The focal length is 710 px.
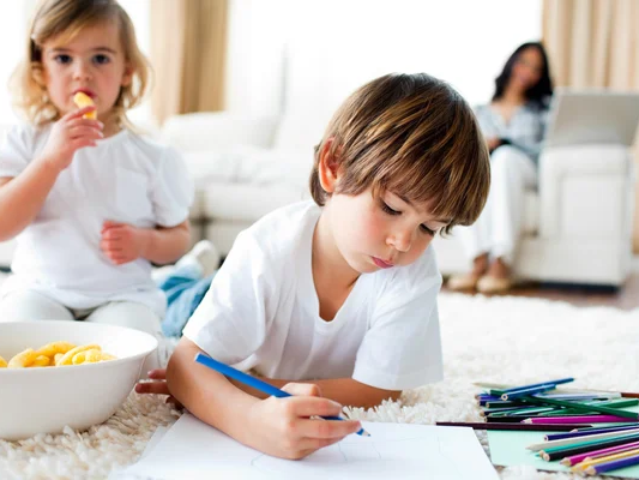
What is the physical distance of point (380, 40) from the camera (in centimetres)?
433

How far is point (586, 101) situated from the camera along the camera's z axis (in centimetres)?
257

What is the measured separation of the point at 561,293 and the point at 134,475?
2.07 meters

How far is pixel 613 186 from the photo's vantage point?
2.51 m

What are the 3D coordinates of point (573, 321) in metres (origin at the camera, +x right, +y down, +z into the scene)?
(0.62, 0.20, 1.74)

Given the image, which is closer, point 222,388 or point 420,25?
point 222,388

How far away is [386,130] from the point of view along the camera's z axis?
0.78 metres

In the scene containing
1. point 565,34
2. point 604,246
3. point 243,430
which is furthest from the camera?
point 565,34

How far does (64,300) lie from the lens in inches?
45.6

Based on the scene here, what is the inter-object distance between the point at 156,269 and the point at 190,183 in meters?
0.95

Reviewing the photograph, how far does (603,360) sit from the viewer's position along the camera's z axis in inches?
51.1

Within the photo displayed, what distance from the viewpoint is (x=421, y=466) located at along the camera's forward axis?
71 cm

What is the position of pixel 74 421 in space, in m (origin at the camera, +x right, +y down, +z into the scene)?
(-0.26, 0.20, 0.76)

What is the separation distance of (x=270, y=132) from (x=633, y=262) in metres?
2.07

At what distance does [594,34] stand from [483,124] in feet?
4.95

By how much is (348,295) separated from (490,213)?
1744 millimetres

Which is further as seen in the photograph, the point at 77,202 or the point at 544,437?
the point at 77,202

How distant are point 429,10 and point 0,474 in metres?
4.03

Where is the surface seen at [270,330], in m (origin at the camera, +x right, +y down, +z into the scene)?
(-0.07, 0.12, 0.96)

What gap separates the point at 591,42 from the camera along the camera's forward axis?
13.3ft

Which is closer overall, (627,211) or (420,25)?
(627,211)

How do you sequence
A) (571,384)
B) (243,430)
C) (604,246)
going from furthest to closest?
(604,246), (571,384), (243,430)

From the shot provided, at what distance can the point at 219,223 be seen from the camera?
2.68m
